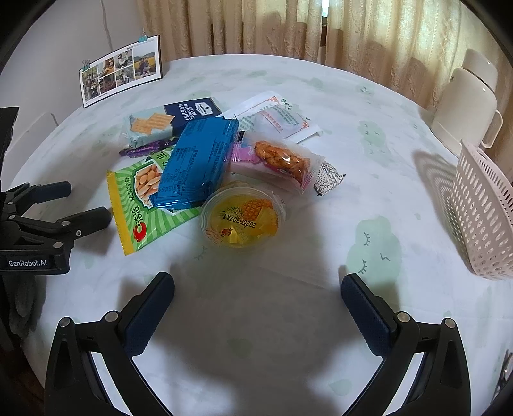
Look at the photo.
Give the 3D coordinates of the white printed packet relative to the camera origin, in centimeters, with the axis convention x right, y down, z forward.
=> (1.9, -9.7, 17.8)
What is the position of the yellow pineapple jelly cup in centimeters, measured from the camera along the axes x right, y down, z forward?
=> (-0.8, 0.2, 10.8)
